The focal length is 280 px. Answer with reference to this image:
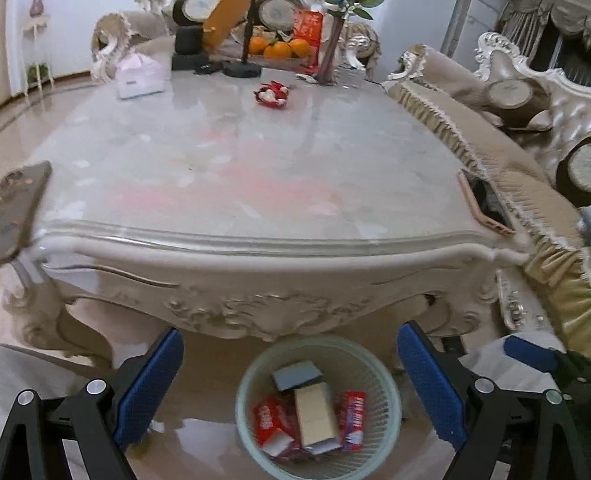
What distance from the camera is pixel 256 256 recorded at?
21.8 centimetres

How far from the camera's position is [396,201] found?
0.995 ft

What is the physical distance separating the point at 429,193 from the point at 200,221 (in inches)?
11.03

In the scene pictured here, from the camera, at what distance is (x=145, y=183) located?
0.24 meters

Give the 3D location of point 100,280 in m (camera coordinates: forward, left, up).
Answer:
(0.266, 0.221, -0.043)

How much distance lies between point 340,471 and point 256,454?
138 mm

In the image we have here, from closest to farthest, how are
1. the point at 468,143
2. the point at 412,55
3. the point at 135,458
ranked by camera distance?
the point at 135,458 < the point at 468,143 < the point at 412,55

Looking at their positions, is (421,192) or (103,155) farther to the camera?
(421,192)

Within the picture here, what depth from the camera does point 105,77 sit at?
1.17 meters

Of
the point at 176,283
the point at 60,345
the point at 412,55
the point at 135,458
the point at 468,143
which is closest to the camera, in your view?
the point at 176,283

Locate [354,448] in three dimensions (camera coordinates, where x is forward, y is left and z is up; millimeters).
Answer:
(363, -99, -338)

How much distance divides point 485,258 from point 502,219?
7.4cm

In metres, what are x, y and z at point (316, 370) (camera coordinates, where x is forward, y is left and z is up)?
(0.448, -0.038, -0.223)

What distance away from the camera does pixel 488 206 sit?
33.1 centimetres

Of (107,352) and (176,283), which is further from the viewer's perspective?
(107,352)

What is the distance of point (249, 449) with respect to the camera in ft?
0.97

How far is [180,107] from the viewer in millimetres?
401

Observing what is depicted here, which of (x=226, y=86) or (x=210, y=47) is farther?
(x=210, y=47)

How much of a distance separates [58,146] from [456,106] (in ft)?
4.74

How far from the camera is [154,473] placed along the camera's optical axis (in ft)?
1.26

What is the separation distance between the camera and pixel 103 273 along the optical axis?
0.834 feet

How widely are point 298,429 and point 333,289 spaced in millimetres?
238

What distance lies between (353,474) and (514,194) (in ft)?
2.88
